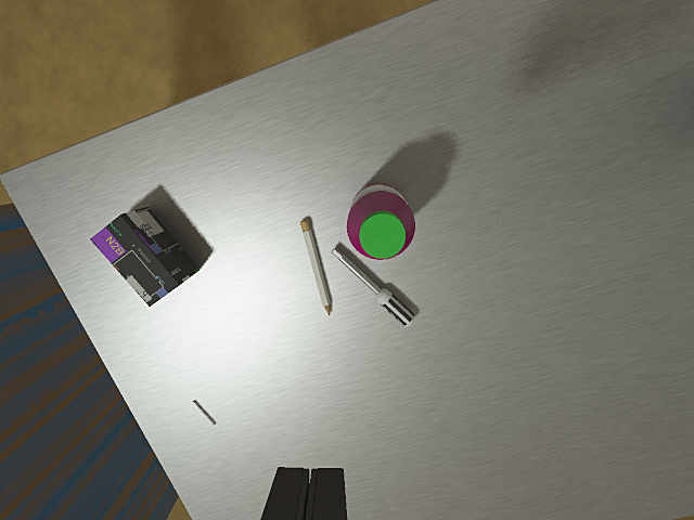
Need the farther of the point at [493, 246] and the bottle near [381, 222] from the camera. The point at [493, 246].
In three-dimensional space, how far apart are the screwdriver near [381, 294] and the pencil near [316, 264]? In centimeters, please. About 6.6 cm.
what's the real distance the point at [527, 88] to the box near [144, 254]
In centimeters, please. About 34.5 cm.
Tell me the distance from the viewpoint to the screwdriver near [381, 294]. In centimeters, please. About 36.7 cm.
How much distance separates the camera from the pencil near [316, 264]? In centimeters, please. About 36.8 cm.
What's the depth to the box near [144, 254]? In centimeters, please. About 33.4 cm.
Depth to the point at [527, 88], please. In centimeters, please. About 32.5 cm.
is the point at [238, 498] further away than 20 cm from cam Yep.
